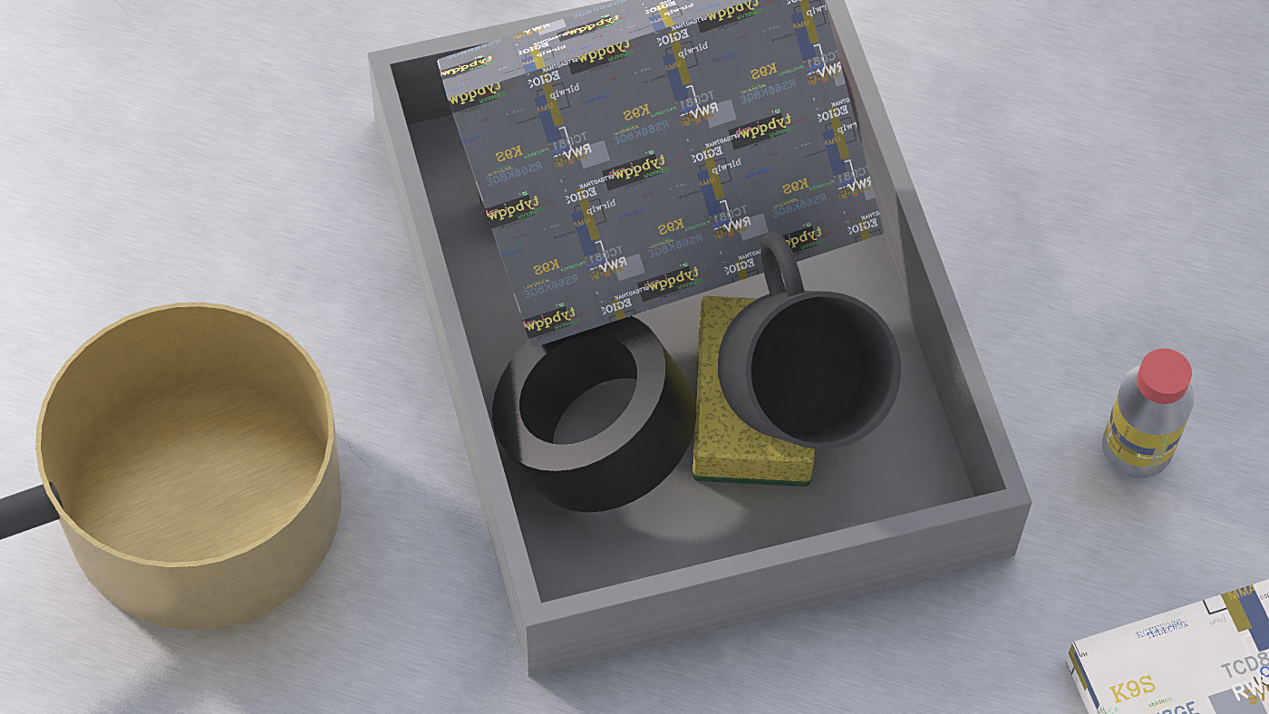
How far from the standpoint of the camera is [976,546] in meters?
1.70

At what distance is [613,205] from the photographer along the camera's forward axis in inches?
66.07

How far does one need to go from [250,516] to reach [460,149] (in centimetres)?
28.6

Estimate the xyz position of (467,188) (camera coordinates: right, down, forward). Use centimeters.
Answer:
(-10.6, -10.8, 184.6)

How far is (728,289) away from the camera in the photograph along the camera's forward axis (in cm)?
181.4

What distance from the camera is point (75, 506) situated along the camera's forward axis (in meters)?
1.73

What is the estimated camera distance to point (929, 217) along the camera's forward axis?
72.61 inches

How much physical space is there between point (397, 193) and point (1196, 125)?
0.52m

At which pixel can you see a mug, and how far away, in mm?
(808, 360), 1719 mm

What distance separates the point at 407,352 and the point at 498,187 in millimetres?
173

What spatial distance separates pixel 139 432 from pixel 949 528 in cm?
49.3

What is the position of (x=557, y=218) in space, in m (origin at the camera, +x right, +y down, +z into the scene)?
(-0.045, -0.080, 1.676)

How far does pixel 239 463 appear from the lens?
174.9cm

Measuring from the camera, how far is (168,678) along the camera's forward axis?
1.69 meters

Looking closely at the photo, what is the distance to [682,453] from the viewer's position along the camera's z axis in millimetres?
1705
